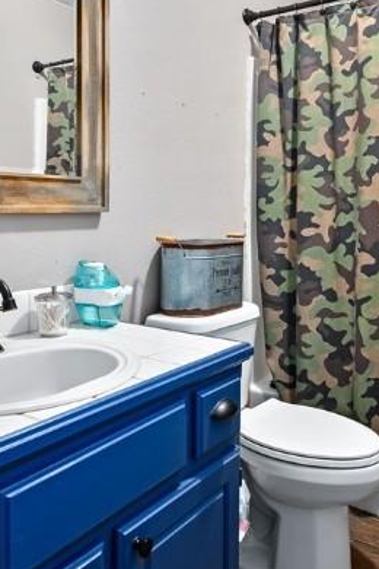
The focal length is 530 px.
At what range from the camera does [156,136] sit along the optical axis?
1736 millimetres

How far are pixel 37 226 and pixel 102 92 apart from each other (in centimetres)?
43

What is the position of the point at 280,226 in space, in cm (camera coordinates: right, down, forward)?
(38, -24, 219)

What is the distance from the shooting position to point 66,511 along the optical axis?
89 centimetres

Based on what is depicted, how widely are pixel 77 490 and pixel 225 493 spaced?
0.47 metres

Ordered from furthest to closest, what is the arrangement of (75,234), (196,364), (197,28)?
(197,28) → (75,234) → (196,364)

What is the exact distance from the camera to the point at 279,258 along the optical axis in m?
2.21

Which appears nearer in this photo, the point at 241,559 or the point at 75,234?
the point at 75,234

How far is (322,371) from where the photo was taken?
2145 millimetres

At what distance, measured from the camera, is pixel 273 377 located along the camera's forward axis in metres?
2.30

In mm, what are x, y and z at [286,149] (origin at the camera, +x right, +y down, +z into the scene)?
(408, -567, 2154)

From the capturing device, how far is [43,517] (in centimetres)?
86

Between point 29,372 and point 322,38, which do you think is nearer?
point 29,372

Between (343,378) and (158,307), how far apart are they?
0.83 meters

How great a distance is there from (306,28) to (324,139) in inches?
18.4

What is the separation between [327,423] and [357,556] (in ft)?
1.63

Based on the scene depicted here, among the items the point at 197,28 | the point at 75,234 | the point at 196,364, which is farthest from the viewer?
the point at 197,28

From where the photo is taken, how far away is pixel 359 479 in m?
1.52

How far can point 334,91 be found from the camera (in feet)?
6.57

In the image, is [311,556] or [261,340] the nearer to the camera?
[311,556]

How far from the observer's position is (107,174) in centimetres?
155

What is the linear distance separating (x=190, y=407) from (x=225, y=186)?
1147 millimetres

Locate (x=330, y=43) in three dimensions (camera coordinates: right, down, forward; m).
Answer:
(0.56, -0.96, 1.98)
